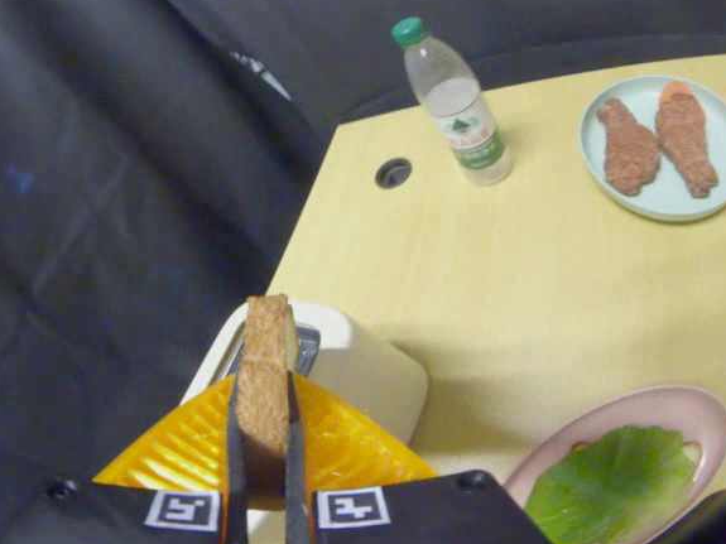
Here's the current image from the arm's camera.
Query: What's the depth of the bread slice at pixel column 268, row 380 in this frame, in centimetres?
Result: 12.2 centimetres
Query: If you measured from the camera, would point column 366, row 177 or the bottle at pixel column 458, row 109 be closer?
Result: the bottle at pixel column 458, row 109
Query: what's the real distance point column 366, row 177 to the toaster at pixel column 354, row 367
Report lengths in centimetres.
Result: 41.7 centimetres
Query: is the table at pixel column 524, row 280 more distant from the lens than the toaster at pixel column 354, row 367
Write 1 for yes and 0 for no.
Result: 1
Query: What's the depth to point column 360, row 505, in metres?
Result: 0.073 metres
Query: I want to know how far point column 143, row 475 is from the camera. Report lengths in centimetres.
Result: 7.7 centimetres
